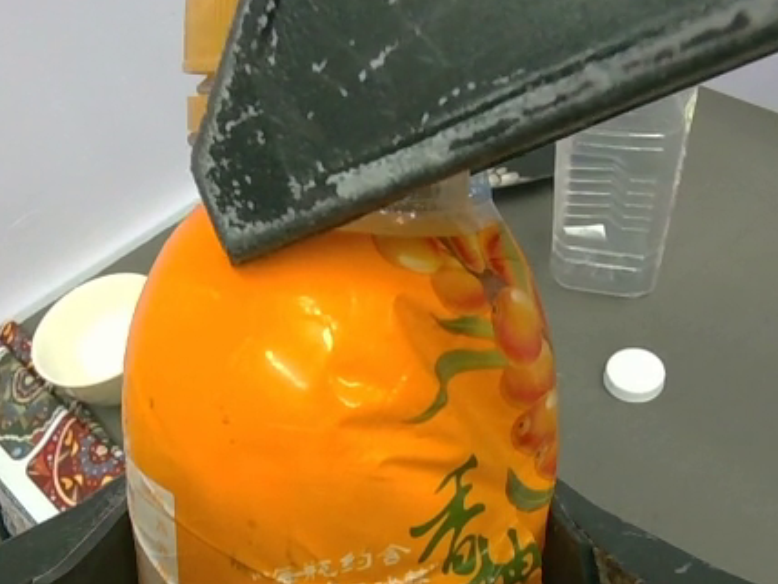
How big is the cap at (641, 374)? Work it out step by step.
Actual size ~ 4.0 cm
Opposite edges: (604, 374), (664, 374)
Apparent size = 664 - 604 = 60 px
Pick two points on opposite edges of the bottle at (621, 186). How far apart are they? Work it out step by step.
Actual size ~ 8.1 cm
Opposite edges: (555, 173), (674, 197)
Apparent size = sqrt((674 - 555)**2 + (197 - 173)**2) = 121 px
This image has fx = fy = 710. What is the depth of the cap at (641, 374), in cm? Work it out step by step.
Distance from the camera = focal length * actual size / apparent size = 710 * 4.0 / 60 = 47.3 cm
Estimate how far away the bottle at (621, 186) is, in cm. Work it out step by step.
Distance from the camera = focal length * actual size / apparent size = 710 * 8.1 / 121 = 47.5 cm
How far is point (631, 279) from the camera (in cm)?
53.6
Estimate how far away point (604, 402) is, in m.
0.50
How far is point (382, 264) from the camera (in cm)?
8.0
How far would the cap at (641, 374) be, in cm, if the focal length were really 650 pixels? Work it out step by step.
Distance from the camera = focal length * actual size / apparent size = 650 * 4.0 / 60 = 43.3 cm
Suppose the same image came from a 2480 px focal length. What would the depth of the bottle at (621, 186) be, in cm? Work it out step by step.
Distance from the camera = focal length * actual size / apparent size = 2480 * 8.1 / 121 = 166.0 cm
